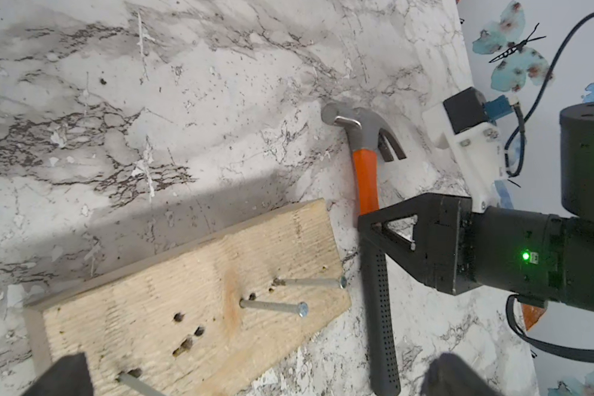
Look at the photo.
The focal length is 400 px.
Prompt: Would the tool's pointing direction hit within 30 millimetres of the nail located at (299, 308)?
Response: No.

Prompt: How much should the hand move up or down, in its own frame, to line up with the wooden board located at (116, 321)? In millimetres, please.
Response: 73 millimetres down.

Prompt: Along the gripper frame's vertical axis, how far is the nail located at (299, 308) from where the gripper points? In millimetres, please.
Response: 75 millimetres down.

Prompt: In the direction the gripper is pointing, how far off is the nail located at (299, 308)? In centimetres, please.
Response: 8.4 centimetres.

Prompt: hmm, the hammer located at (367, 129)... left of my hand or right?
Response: Right.

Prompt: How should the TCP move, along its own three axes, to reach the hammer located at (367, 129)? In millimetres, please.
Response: 117 millimetres to the right, 85 millimetres down and 307 millimetres forward.

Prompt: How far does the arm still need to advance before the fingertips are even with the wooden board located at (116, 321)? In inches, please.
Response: 3.0 inches.

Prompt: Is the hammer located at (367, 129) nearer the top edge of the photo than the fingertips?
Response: Yes.

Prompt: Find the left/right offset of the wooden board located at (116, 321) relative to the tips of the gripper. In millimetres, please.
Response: 66 millimetres to the left.

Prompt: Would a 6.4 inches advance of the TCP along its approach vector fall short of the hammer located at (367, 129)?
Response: Yes.

